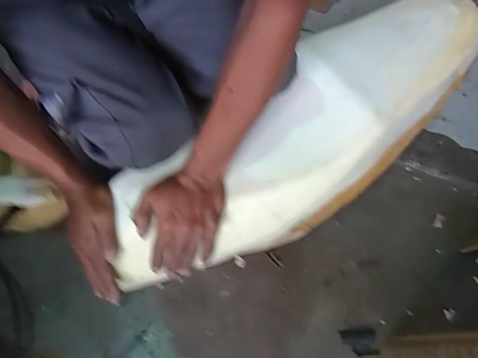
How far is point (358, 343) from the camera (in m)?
0.470
